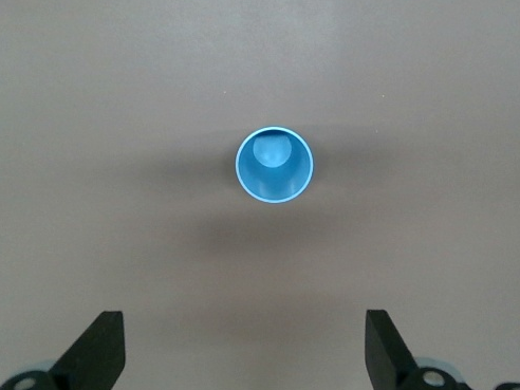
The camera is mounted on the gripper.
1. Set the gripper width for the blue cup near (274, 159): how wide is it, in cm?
9 centimetres
